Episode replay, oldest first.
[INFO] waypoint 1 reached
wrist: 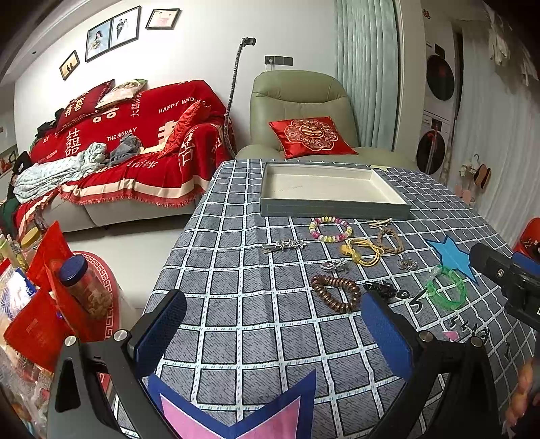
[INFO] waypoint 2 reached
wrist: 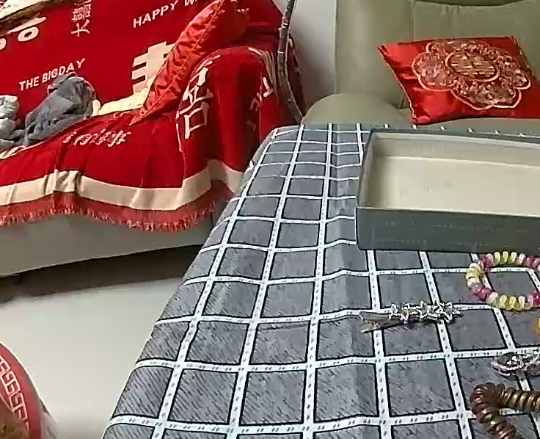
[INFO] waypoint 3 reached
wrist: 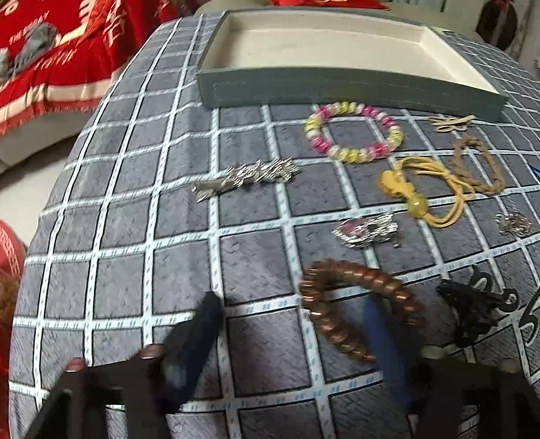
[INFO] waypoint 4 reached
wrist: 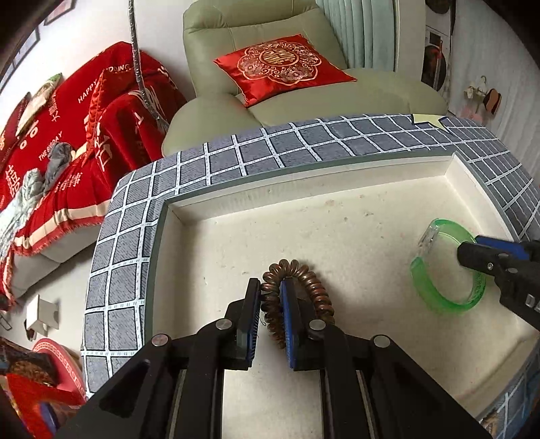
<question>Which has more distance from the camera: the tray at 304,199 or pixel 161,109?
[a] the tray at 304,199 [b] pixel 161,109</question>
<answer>b</answer>
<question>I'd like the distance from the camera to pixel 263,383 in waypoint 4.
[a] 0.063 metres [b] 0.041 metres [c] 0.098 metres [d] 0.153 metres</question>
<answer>c</answer>
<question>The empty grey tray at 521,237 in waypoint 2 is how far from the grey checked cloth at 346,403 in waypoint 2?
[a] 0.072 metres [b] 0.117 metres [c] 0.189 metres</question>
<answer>c</answer>
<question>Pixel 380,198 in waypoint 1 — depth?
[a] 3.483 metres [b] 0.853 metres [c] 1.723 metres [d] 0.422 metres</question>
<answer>d</answer>
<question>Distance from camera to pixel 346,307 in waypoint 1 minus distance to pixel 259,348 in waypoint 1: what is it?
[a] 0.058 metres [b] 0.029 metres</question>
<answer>b</answer>
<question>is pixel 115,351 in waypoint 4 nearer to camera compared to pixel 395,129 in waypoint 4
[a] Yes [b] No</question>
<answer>a</answer>
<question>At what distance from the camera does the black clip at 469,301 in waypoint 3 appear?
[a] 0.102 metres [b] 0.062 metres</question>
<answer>a</answer>
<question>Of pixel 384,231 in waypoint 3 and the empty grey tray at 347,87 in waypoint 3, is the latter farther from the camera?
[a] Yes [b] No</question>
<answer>a</answer>
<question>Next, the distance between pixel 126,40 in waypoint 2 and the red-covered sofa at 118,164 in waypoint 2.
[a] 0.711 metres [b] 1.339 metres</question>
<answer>a</answer>
